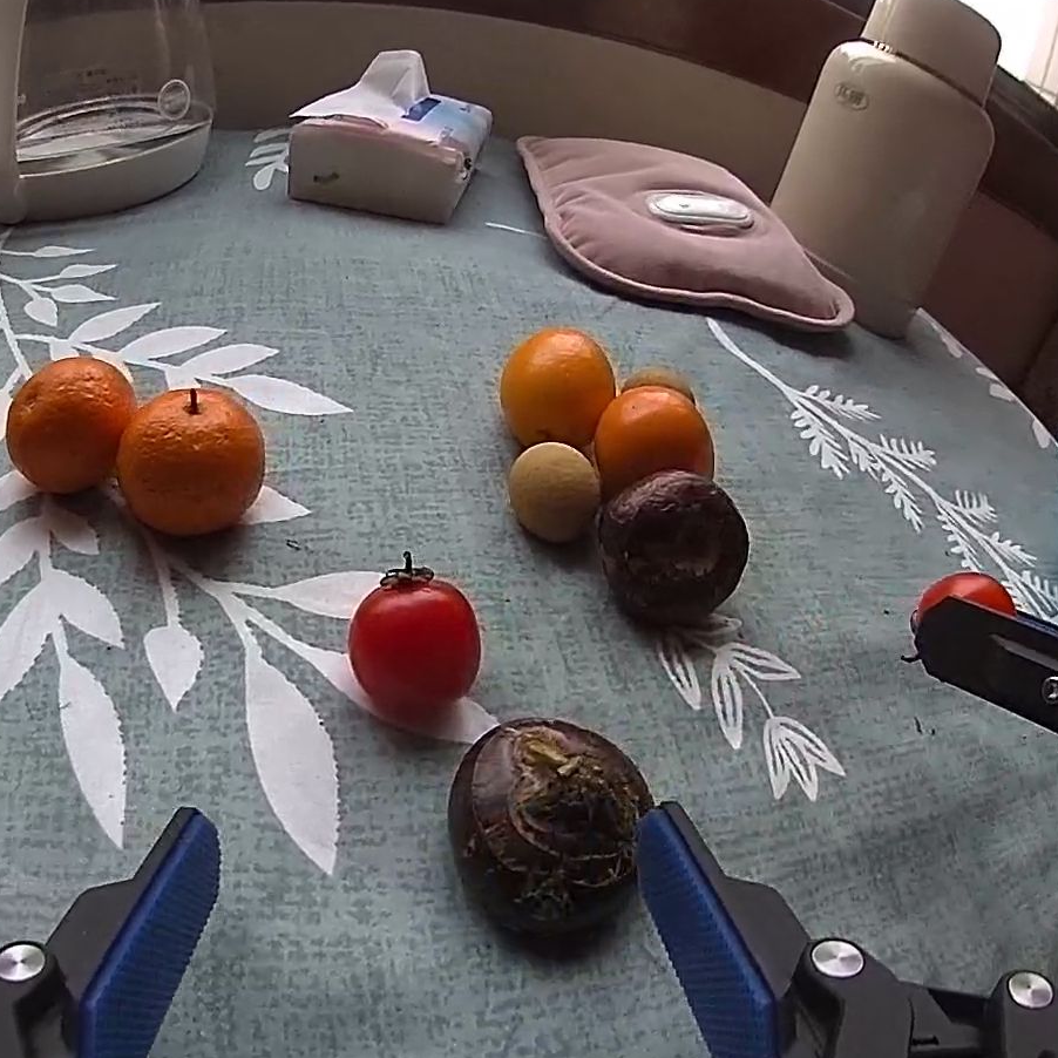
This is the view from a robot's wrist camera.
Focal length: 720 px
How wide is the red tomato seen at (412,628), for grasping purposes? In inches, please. approximately 1.2 inches
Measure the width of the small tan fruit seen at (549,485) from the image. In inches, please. approximately 1.0 inches
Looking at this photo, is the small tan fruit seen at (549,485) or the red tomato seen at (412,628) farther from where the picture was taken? the small tan fruit
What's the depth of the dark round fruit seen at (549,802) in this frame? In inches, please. approximately 5.0 inches
